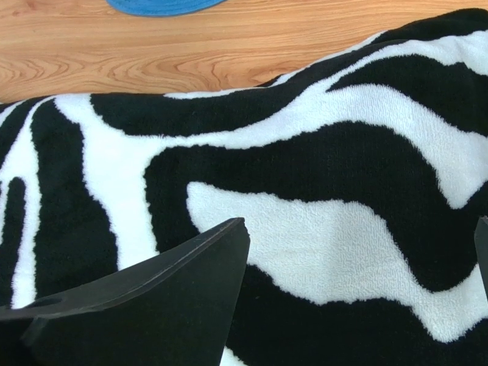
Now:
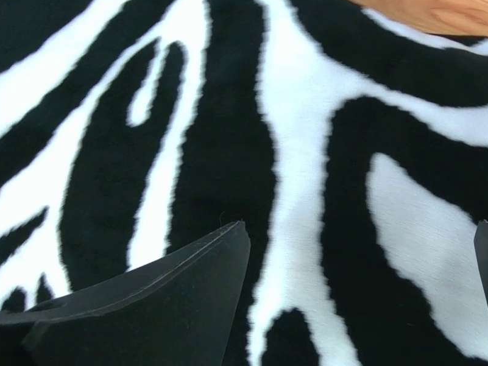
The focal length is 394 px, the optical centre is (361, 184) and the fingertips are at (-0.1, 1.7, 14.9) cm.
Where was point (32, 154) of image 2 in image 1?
out of view
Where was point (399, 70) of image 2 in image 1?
[191, 121]
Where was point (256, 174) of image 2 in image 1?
[98, 239]
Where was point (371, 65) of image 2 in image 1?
[167, 126]
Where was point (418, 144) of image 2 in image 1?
[219, 163]
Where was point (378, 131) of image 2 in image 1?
[184, 168]
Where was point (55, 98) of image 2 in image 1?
out of view
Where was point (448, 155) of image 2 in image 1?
[245, 160]
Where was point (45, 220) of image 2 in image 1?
out of view
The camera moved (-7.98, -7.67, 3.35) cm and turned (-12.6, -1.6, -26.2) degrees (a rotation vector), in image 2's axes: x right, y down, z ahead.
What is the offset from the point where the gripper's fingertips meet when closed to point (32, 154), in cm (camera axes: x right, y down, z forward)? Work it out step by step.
Same point in image 1: out of view, so can't triangulate
Depth by eye ≈ 19.1 cm
Right of the camera ≈ -16.2 cm
Down from the camera ≈ -1.5 cm
Offset = (right, down, depth) - fingertips = (-16.2, -1.5, 19.1) - (-0.1, 1.7, 14.9) = (-16.1, -3.2, 4.2) cm
If I closed now, would that point be between the fingertips? no
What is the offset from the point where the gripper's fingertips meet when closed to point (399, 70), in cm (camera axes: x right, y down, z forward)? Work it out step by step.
Same point in image 1: (191, 121)
Lens distortion: small
Without the rotation = (191, 121) rotated by (12.6, 1.6, 26.2) degrees = (259, -42)
Disparity in x = 259 - 399 = -140 px
Pixels from centre = 259 - 361 = -102 px
Depth = (focal length × move right - pixels from centre × move ahead) / disparity = (394 × (-7.98) - (-102) × 3.35) / (-140) = (-3144.12 - (-341.7)) / (-140) = -2802.42 / (-140) = 20.0 cm
Right of the camera = (x - centre x) × depth / focal length = (399 - 361) × 20.0 / 394 = 1.9 cm
Down from the camera = (y - centre y) × depth / focal length = (70 - 184) × 20.0 / 394 = -5.8 cm
Offset = (right, down, depth) - fingertips = (1.9, -5.8, 20.0) - (-0.1, 1.7, 14.9) = (2.0, -7.5, 5.1) cm
If I closed now, would that point be between the fingertips? no
